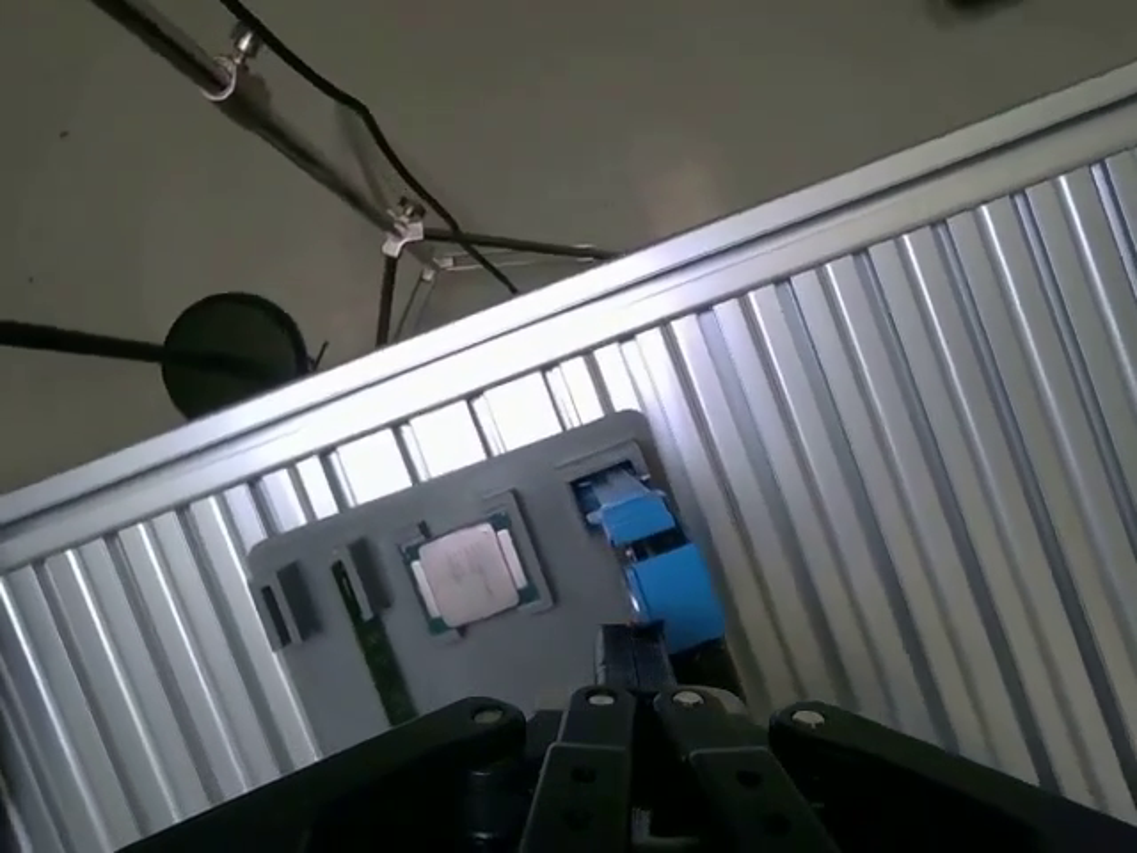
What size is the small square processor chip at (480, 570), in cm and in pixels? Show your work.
Real span ≈ 5.0 cm
Opposite edges: (419, 594), (519, 556)
Span in pixels = √((519 - 419)² + (594 - 556)²) = 107 px
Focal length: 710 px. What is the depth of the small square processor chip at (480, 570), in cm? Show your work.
Depth = focal length · real span / span in pixels = 710 · 5.0 / 107 = 33.2 cm
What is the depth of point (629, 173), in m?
1.144
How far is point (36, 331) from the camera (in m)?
0.744
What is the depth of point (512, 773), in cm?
11.0
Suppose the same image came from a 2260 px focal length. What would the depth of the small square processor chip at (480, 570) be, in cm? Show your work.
Depth = focal length · real span / span in pixels = 2260 · 5.0 / 107 = 105.6 cm
